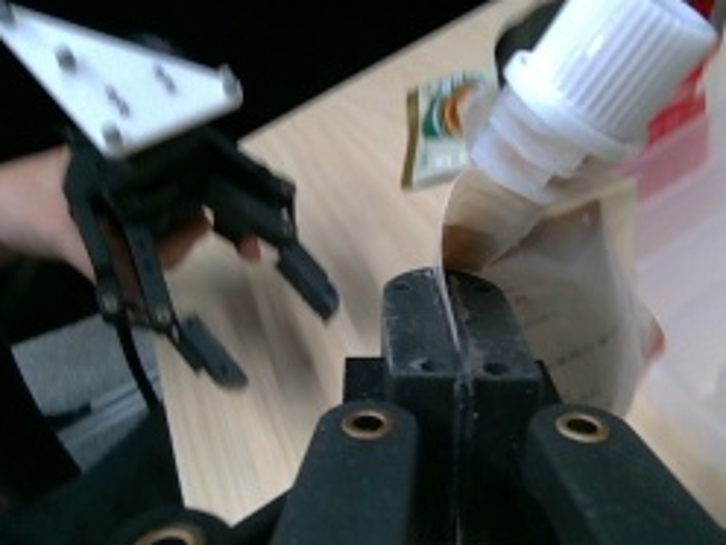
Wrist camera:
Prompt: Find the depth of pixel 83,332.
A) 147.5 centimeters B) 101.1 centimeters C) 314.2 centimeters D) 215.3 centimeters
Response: A) 147.5 centimeters

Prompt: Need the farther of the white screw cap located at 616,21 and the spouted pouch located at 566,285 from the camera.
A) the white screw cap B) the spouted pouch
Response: B) the spouted pouch

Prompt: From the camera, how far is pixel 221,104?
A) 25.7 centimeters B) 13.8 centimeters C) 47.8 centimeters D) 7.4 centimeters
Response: A) 25.7 centimeters

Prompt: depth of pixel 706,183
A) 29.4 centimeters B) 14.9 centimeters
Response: A) 29.4 centimeters

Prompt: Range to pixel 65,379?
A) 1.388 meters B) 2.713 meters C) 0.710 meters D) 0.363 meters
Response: A) 1.388 meters

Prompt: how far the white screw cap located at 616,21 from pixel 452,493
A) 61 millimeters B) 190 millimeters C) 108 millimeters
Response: A) 61 millimeters

